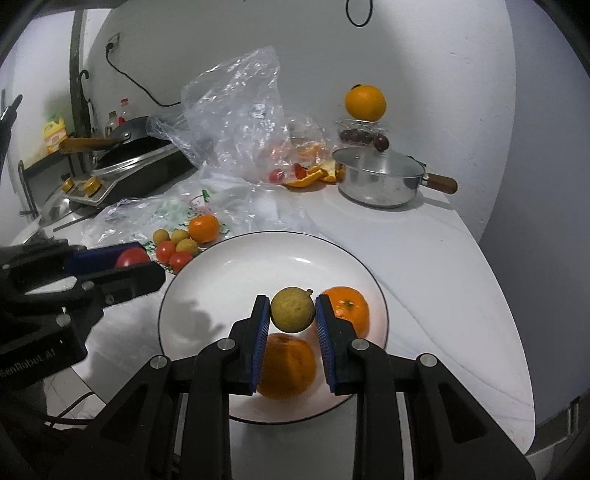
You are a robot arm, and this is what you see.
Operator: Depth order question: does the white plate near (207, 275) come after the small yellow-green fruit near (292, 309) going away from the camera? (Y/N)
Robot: Y
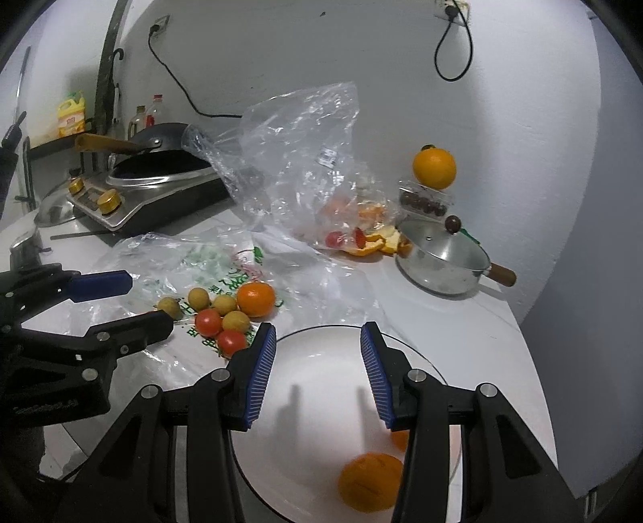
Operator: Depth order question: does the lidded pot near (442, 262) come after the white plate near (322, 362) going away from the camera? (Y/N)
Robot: Y
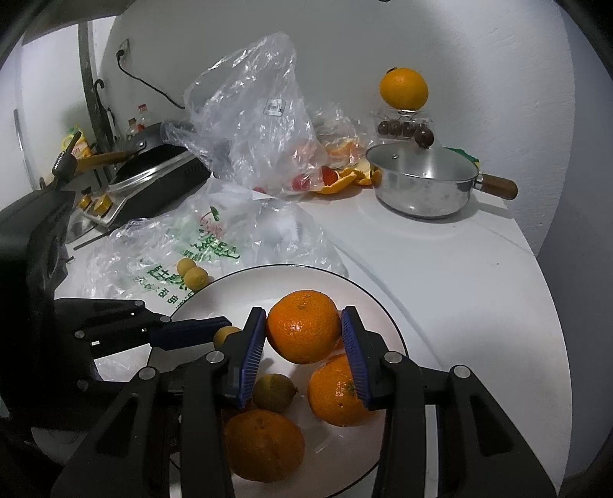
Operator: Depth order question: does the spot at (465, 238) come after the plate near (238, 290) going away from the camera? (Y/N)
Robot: Y
